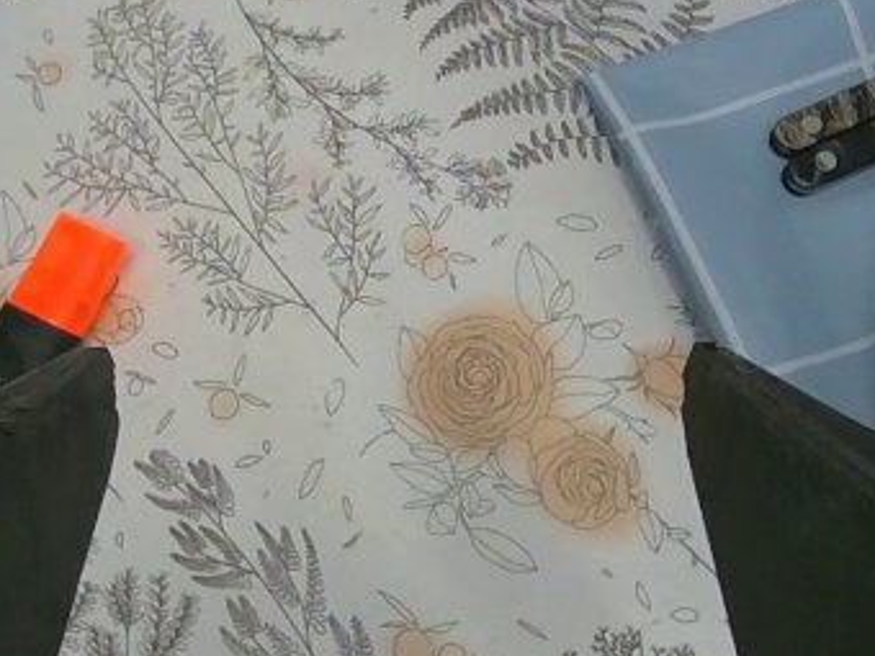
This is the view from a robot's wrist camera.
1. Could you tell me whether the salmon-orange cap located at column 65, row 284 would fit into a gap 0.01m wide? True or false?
false
